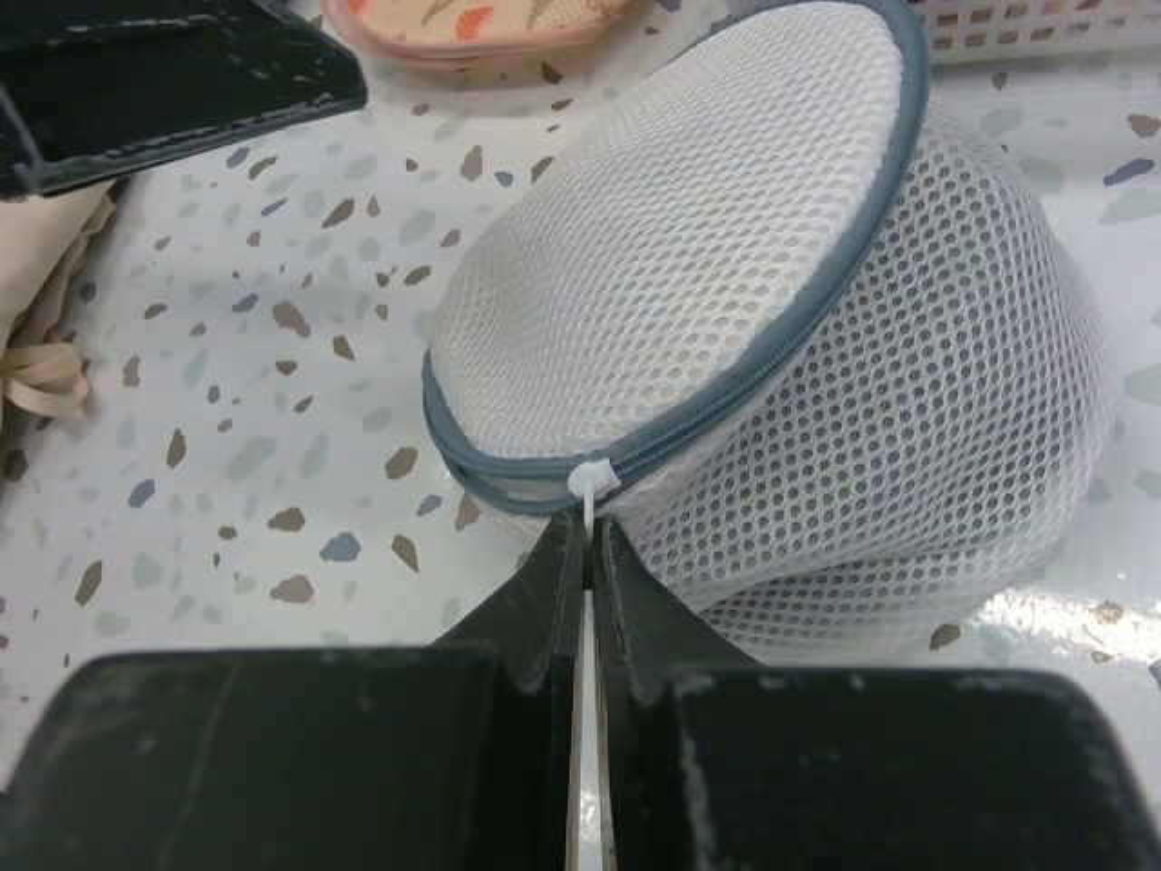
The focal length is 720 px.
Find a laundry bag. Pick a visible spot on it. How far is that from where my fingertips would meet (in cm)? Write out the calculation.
Where the fingertips would meet: at (588, 532), depth ≈ 14.9 cm
Laundry bag: at (780, 325), depth ≈ 14.0 cm
Ahead = object depth - fingertip depth = 14.0 - 14.9 = -0.9 cm
Right of the fingertips ≈ 3.8 cm
Down from the fingertips ≈ -4.2 cm
Straight-line distance = sqrt(ahead^2 + right^2 + down^2) = sqrt((-0.9)^2 + 3.8^2 + (-4.2)^2) = 5.7 cm
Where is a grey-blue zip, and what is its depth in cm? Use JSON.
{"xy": [635, 454], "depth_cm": 14.2}
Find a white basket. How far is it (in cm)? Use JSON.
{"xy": [989, 37], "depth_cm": 25.2}
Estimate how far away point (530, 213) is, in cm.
19.8
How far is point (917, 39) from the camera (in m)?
0.160
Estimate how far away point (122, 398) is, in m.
0.360
